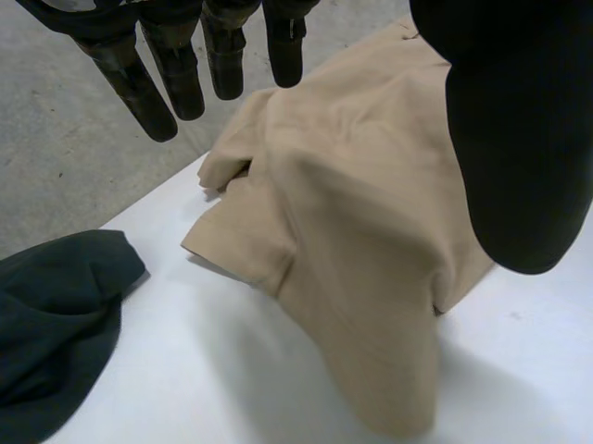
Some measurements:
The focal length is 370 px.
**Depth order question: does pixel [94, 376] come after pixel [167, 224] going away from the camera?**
No

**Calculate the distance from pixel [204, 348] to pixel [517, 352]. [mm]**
About 180 millimeters

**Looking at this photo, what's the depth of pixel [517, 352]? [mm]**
About 163 millimeters

